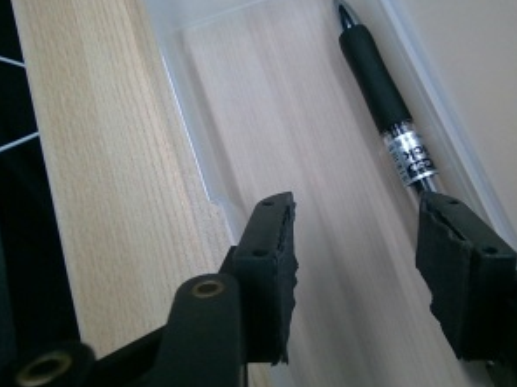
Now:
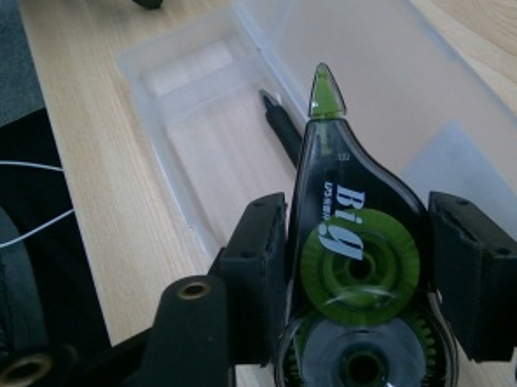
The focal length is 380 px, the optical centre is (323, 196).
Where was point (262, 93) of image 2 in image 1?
[338, 1]
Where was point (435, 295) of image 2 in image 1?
on the gripper
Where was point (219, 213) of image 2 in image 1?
[253, 178]
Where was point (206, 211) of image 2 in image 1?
[236, 173]
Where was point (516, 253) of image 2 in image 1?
on the gripper
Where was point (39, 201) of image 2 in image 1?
[8, 110]
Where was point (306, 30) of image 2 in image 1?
out of view
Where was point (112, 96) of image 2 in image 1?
out of view
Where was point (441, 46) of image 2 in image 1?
out of view
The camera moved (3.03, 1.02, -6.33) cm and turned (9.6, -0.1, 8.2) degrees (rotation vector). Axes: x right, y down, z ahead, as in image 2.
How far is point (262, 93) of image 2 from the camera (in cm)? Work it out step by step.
In image 1: (338, 1)
Lens distortion: small
With the camera's turn undone = (338, 1) rotated by (-9.6, 0.1, -8.2) degrees = (316, 75)
Shift in x = 316 - 262 = 54 px
Pixels from centre = 316 - 323 = -7 px
Depth = (focal length × move right - pixels from centre × move ahead) / shift = (380 × 3.03 - (-7) × (-6.33)) / 54 = (1151.4 - 44.31) / 54 = 1107.09 / 54 = 20.5 cm
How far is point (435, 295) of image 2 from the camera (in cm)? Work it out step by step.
In image 1: it moves with the camera, so can't triangulate
Depth ≈ 9.0 cm
